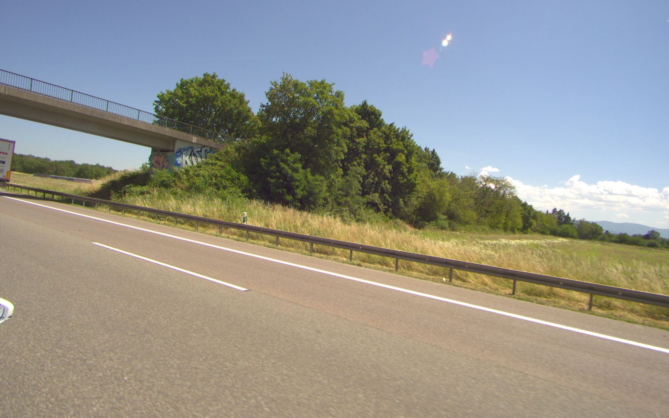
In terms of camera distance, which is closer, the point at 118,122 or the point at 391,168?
the point at 118,122

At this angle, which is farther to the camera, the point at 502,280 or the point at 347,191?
the point at 347,191

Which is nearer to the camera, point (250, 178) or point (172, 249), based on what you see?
point (172, 249)

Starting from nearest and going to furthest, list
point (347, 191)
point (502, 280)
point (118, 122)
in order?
1. point (502, 280)
2. point (118, 122)
3. point (347, 191)

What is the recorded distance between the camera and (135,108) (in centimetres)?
2983

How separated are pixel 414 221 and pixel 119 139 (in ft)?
123

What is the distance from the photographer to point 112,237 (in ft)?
37.9

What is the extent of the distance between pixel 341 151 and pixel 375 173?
9.38 meters

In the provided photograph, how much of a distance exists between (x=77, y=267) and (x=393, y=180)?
40.7m

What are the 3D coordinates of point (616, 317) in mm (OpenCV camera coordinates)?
(7537, 2555, 9248)

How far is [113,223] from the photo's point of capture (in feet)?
54.0

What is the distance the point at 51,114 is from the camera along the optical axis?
27.1 metres

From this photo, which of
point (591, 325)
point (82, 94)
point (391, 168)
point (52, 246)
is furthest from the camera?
point (391, 168)

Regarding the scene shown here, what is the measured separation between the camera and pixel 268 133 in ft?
117

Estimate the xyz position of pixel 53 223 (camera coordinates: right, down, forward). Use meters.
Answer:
(-10.59, 0.20, 12.90)

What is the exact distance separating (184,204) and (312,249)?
496 inches

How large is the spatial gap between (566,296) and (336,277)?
319 inches

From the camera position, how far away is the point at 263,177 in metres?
32.2

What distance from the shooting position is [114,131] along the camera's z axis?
30543 mm

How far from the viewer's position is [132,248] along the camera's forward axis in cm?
958

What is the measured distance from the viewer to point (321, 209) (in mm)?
31965

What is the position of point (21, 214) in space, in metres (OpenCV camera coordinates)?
(-13.38, -0.15, 14.65)

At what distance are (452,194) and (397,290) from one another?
4713 cm
